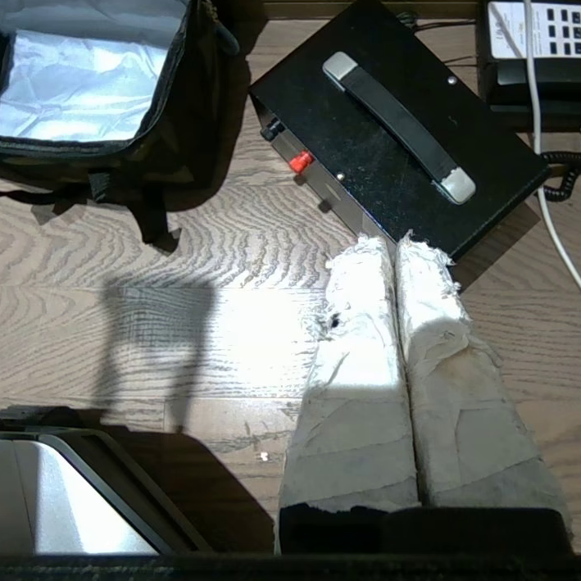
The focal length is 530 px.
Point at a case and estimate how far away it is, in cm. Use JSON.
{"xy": [392, 139], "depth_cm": 53.0}
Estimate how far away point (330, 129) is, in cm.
53.5
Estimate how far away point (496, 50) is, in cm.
64.9
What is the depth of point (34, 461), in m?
0.360
